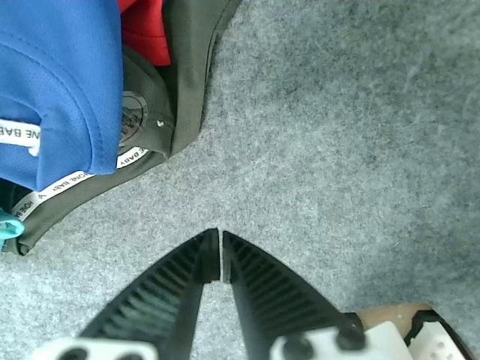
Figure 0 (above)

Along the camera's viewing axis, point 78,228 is 24.2 cm out.
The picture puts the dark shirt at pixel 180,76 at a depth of 19.5 cm.
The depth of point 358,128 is 20.5 cm.
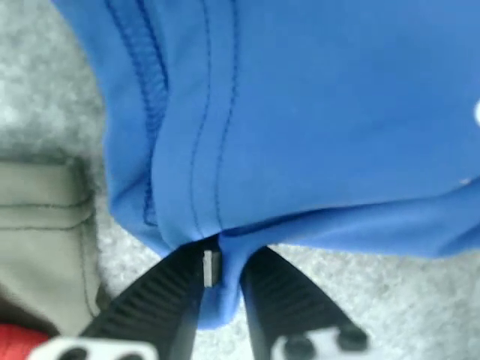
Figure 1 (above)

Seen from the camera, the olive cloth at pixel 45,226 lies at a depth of 9.0 cm.
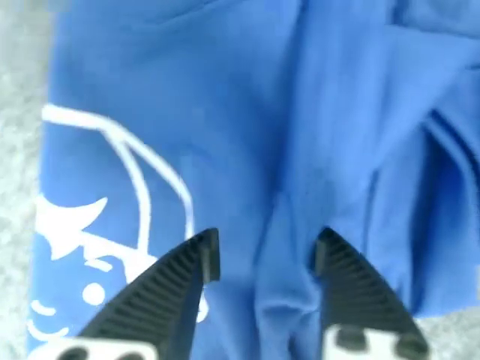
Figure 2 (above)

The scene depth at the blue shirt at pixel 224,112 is 12.2 cm.
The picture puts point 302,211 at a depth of 12.7 cm.
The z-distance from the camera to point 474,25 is 11.2 cm.
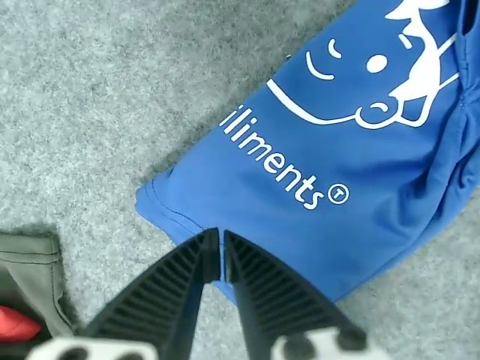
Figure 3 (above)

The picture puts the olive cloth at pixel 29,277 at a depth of 23.1 cm.
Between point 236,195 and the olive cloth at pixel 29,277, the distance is 15.3 cm.
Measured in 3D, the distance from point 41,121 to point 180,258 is 16.4 cm.
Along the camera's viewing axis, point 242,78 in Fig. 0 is 20.3 cm out.
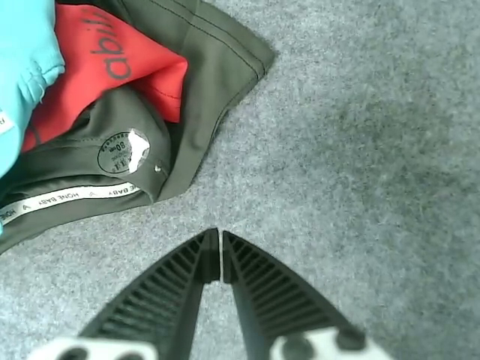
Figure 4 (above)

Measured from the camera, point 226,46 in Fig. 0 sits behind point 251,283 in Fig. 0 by 10.1 cm.
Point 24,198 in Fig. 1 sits 8.7 cm from the camera.
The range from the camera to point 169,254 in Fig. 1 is 11.0 cm.
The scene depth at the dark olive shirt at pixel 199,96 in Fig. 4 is 21.8 cm.
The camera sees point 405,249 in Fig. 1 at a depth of 12.4 cm.
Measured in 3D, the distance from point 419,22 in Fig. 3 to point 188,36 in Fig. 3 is 12.8 cm.
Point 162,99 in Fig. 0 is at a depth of 18.2 cm.
